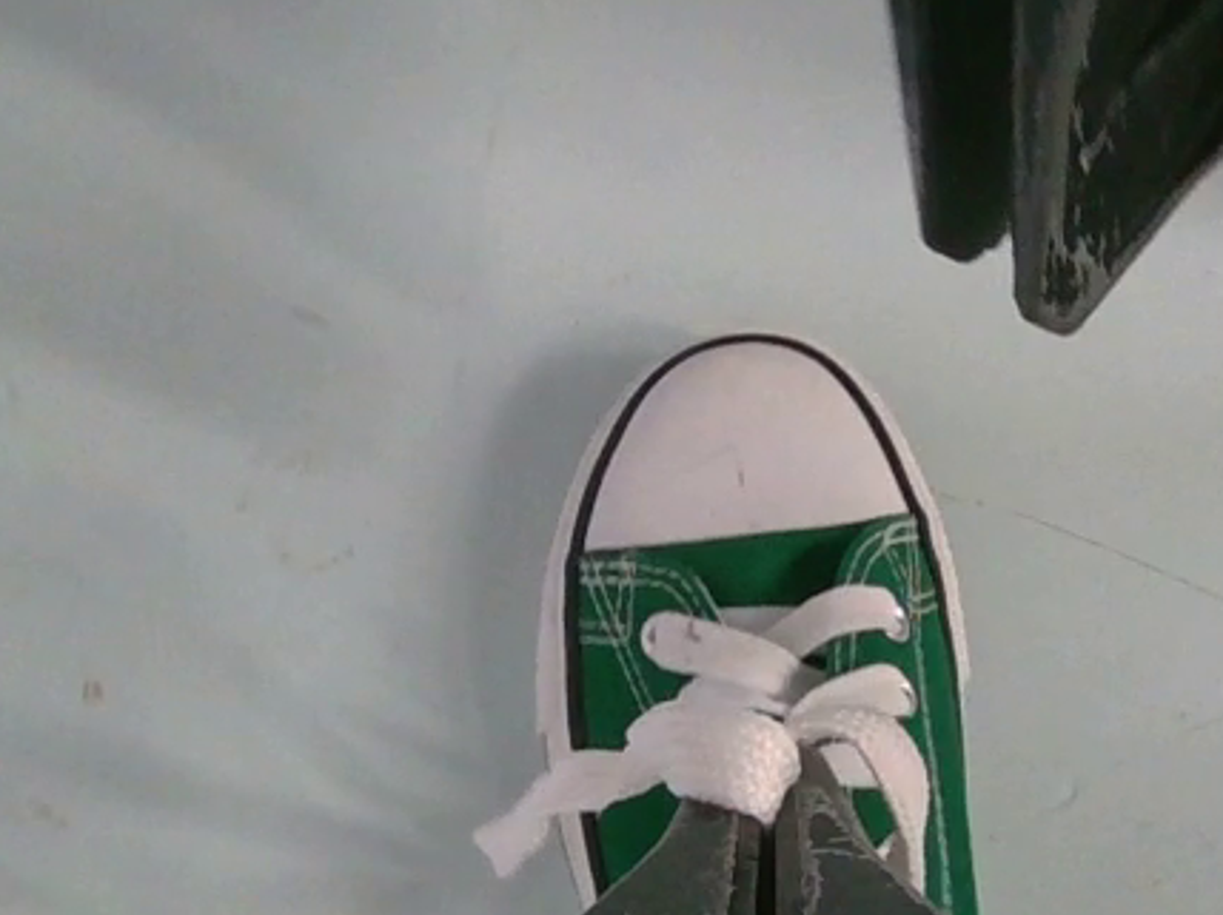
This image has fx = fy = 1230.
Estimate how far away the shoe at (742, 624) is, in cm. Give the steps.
Physical span ≈ 9.1 cm
Endpoints: (546, 607), (963, 644)
Span in the image = √((963 − 546)² + (644 − 607)²) = 419 px
Distance from the camera = focal length × physical span / span in the image = 1230 × 9.1 / 419 = 26.7 cm
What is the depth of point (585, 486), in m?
0.271
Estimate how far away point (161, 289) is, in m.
0.308
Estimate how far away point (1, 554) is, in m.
0.285
